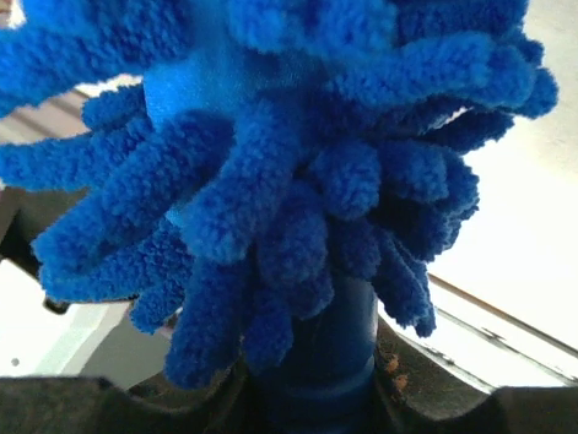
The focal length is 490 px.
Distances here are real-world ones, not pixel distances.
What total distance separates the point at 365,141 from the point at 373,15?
0.73 inches

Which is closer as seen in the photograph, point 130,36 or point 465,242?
point 130,36

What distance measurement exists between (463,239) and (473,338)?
65 mm

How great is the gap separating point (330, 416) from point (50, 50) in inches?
2.96

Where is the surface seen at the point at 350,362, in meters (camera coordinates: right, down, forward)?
(0.012, 0.027, 0.089)

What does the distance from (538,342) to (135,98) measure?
28.3cm

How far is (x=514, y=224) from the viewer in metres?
0.28

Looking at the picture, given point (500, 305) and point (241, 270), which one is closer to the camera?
point (241, 270)

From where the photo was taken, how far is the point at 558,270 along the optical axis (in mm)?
275

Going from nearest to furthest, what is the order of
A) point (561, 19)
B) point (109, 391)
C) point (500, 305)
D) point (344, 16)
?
point (109, 391) < point (344, 16) < point (561, 19) < point (500, 305)

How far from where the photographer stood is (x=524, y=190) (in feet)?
0.92

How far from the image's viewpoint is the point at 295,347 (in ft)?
0.28

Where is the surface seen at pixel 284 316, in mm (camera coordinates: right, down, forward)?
(-1, 16, 77)

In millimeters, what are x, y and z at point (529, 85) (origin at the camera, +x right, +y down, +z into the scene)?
(37, -20, 74)

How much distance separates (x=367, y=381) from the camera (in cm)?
8.4

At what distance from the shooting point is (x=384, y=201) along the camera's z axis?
86mm

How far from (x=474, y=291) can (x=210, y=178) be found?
263 millimetres

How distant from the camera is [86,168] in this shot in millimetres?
81

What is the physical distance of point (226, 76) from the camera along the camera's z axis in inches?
2.87

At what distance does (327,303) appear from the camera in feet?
0.25

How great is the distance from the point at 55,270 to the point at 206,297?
0.02 meters

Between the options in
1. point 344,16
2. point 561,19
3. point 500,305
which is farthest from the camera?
point 500,305

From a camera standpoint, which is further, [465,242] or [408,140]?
[465,242]
